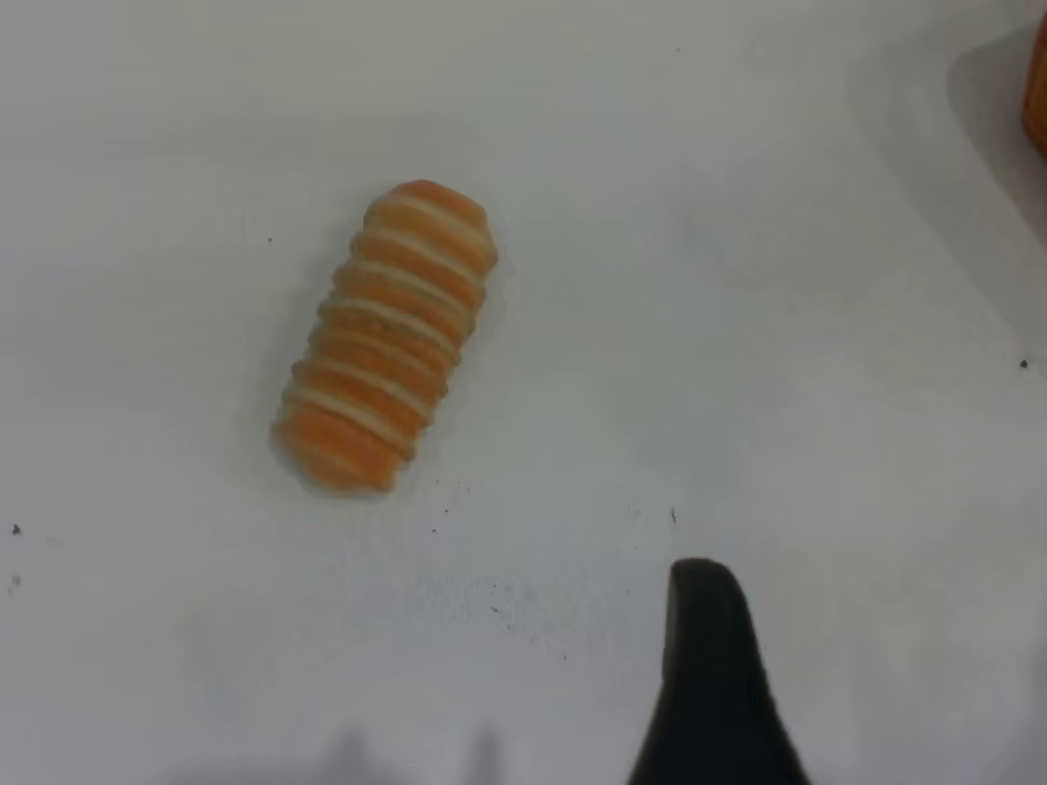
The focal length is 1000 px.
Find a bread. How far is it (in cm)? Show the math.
Location: (398, 314)
Edge pixels: (323, 485), (452, 191)
Size in pixels = √((452 − 323)² + (485 − 191)²) = 321 px
True size ≈ 14.7 cm
Distance from the camera = focal length × true size ÷ size in pixels = 1000 × 14.7 ÷ 321 = 45.8 cm
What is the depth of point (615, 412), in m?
0.47
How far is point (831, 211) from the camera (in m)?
0.53
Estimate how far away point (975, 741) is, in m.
0.44
